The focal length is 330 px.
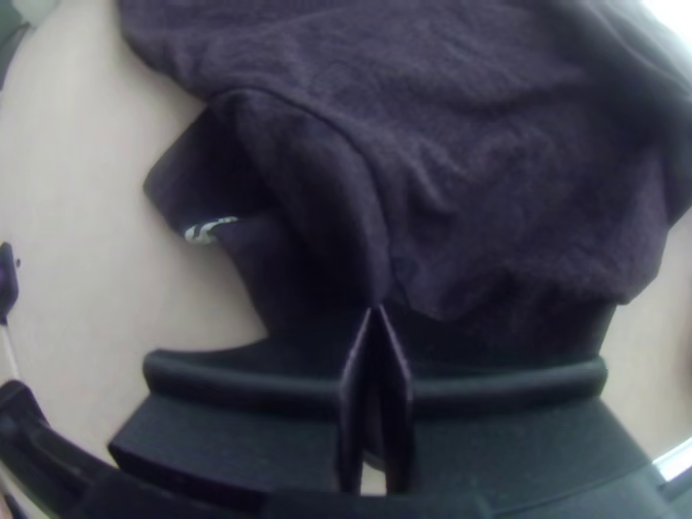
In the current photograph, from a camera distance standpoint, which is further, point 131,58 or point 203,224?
point 131,58

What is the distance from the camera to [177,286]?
0.136 m

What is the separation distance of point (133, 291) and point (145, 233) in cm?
2.9

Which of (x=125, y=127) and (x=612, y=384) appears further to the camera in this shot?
(x=125, y=127)

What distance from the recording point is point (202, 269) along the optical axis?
13.6 cm

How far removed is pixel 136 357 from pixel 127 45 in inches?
7.68

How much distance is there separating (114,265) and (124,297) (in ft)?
0.056

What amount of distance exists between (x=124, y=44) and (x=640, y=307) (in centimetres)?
35.7

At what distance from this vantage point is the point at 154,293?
13.7 cm

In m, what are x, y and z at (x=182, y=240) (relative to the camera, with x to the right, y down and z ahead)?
(-0.075, -0.007, 0.138)

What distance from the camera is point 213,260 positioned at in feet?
0.447

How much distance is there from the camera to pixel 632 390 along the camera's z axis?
0.117 m

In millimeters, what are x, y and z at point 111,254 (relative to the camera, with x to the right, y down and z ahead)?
(-123, 1, 140)

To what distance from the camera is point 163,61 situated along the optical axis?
140mm

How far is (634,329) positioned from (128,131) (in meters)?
0.294

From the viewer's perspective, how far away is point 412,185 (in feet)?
0.387

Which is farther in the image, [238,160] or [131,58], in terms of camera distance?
[131,58]

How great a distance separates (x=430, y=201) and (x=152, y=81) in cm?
16.9

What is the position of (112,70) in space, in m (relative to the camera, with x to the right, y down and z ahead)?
(-0.161, -0.117, 0.152)

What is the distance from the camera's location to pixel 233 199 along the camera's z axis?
0.128 metres

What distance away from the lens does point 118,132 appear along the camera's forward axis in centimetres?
14.6
